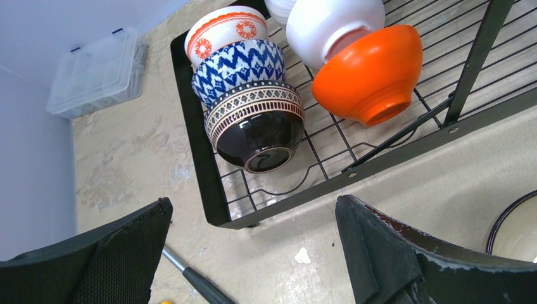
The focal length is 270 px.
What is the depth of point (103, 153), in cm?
48.3
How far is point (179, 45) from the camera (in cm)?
38.7
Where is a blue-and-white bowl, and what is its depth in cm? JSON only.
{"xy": [247, 61], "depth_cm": 27.7}
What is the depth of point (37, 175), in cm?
47.8
